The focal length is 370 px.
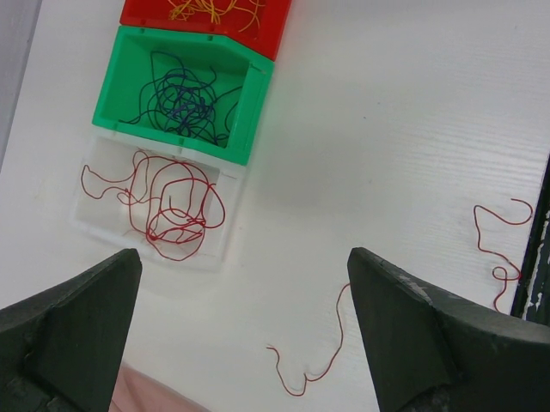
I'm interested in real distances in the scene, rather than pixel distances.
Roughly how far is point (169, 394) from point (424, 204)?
14.32 inches

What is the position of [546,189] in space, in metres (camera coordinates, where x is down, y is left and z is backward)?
(-0.016, -0.252, -0.362)

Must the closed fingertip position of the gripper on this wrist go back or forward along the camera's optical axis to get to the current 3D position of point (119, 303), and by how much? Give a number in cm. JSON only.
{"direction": "back", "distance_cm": 2.9}

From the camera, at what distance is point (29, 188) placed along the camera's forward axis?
0.53 meters

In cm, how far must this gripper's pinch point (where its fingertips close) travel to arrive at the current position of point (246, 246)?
28.8

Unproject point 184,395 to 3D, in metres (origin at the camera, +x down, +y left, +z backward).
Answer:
(0.230, 0.110, -0.440)

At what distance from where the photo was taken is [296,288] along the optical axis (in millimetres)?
416

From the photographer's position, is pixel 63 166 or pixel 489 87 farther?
pixel 63 166

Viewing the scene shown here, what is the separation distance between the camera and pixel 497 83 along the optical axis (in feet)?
1.25

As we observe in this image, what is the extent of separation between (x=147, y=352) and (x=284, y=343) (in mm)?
181

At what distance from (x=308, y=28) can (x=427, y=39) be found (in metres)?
0.13

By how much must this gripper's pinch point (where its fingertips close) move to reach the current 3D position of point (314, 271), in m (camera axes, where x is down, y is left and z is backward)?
(0.053, -0.056, -0.263)

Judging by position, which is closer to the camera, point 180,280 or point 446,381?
point 446,381

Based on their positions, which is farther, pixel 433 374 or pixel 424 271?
pixel 424 271

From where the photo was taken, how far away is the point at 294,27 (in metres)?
0.44

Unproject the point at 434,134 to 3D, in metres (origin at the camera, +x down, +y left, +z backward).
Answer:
(-0.073, -0.162, -0.391)

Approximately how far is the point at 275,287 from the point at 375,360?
306 mm

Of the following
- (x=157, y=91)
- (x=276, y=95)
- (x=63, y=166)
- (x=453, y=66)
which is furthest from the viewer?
(x=63, y=166)

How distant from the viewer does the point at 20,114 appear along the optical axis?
55.2 centimetres

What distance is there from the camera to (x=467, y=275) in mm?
373

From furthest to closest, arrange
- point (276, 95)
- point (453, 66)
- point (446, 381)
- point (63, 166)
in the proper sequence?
point (63, 166)
point (276, 95)
point (453, 66)
point (446, 381)

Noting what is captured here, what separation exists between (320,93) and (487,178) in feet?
0.63

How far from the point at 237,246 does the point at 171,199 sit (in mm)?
106

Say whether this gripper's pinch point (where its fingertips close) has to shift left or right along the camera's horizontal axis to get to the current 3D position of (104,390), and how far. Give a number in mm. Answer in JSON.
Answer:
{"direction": "left", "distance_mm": 38}

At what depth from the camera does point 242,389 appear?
0.42m

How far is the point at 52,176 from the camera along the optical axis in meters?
0.52

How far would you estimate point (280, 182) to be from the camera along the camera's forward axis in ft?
1.41
